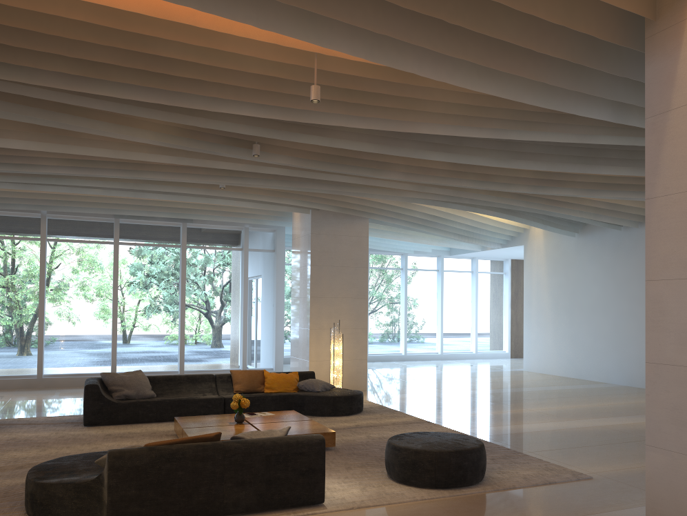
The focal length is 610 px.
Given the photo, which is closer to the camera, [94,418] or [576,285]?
[94,418]

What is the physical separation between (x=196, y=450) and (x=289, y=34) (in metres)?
3.08

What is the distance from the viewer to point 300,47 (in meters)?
5.52

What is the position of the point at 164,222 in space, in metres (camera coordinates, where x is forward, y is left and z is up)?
(13.56, 3.91, 0.77)

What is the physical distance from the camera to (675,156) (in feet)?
14.6

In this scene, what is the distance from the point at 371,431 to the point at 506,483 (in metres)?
2.69

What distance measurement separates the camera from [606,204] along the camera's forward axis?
1190 cm

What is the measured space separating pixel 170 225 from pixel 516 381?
8696mm

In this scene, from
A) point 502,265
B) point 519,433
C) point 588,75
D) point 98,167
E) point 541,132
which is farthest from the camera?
point 502,265

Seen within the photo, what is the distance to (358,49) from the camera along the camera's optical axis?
4.64m

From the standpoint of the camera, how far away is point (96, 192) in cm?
1038

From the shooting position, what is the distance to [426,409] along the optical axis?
9.96 metres

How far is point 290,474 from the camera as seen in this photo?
4.81m

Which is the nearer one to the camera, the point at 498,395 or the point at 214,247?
the point at 498,395

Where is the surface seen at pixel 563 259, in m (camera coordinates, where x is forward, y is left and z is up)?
(15.53, -5.63, -0.03)

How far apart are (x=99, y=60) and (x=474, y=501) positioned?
4.87 metres

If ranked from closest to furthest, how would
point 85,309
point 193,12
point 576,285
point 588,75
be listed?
point 193,12, point 588,75, point 85,309, point 576,285

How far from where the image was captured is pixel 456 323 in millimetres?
20757

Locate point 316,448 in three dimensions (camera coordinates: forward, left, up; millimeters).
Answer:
(4907, 219, -1553)

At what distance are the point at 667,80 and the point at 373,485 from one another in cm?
413

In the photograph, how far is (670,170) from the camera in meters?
4.48

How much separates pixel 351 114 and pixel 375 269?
13.7 meters
